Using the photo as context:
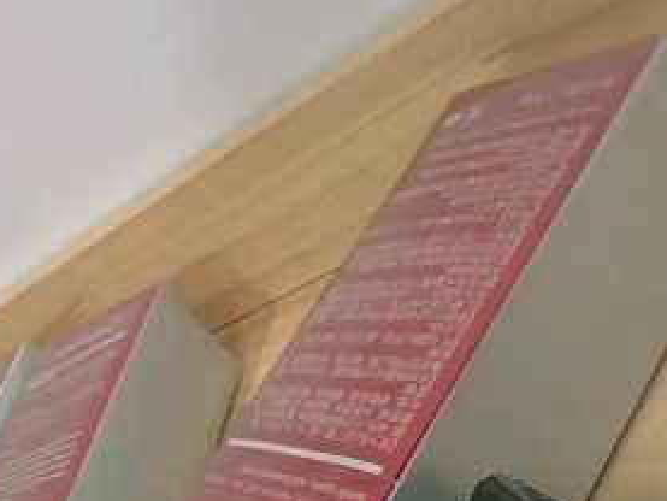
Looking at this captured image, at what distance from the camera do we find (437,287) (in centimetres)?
17.1

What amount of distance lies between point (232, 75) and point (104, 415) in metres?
0.103

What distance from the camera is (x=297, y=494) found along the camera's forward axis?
0.155 m

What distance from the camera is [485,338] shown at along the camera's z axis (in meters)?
0.154

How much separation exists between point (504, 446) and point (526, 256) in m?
0.032

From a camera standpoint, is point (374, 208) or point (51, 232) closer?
point (374, 208)

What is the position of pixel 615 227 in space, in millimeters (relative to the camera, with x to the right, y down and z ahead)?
(49, -3, 174)

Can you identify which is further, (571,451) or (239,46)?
(239,46)

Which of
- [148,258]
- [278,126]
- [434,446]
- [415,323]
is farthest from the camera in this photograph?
[148,258]

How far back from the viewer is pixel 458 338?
0.515ft

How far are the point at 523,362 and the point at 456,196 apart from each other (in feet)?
0.136

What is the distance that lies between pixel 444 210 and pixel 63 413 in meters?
0.126

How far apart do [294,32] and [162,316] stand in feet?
0.284

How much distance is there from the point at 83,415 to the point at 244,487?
0.091 m

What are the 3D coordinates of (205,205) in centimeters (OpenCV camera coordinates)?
(-3.8, -1.3, 28.3)

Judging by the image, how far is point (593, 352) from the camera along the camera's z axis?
0.559 ft

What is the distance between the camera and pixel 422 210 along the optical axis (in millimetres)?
193

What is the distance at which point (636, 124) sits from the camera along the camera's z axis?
0.177 meters

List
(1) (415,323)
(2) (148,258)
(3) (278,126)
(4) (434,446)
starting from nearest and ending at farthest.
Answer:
(4) (434,446) < (1) (415,323) < (3) (278,126) < (2) (148,258)

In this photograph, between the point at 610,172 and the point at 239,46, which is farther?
the point at 239,46

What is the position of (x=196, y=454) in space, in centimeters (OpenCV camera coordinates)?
(-3.8, 5.7, 25.8)

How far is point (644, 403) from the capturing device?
0.181m

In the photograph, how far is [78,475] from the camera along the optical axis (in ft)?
0.725
